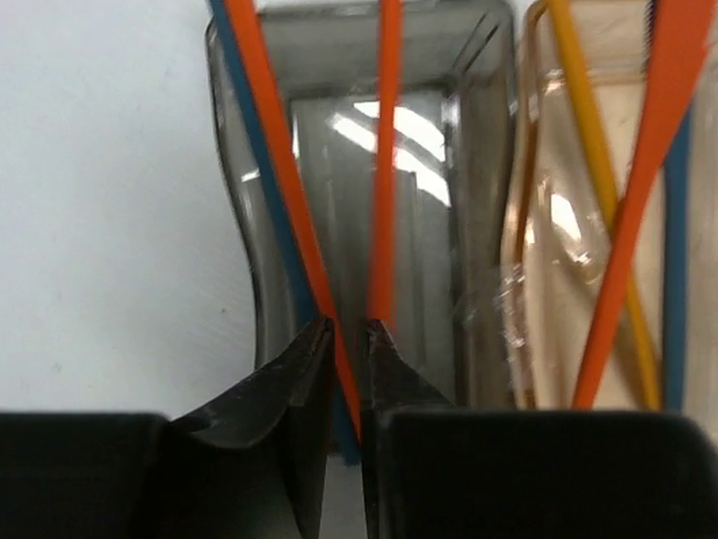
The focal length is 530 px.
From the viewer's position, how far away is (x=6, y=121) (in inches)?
8.18

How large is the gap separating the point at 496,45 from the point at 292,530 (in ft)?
0.418

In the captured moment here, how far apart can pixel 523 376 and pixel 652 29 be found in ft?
0.330

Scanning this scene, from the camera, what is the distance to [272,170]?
14.8 centimetres

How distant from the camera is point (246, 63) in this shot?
0.442 ft

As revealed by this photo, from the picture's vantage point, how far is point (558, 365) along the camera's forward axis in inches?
8.40

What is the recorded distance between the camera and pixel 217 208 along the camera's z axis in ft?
0.685

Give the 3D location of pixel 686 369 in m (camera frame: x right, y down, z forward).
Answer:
(0.120, 0.037, 0.192)

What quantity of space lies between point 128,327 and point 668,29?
0.682 ft

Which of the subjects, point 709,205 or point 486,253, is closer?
point 486,253

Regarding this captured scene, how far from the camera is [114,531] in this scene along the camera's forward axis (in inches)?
1.35

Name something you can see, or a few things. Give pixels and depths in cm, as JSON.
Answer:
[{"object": "orange utensil", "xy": [269, 88], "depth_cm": 13.9}, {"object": "smoky grey bin", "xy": [477, 41], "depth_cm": 15.1}]

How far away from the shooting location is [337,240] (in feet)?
0.666

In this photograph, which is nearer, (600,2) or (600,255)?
(600,2)

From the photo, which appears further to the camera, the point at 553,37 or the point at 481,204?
the point at 481,204

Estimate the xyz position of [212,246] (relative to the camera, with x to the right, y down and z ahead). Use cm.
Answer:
(-5.8, -0.9, 21.1)

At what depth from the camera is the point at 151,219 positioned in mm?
210

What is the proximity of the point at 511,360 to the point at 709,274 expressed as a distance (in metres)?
0.091
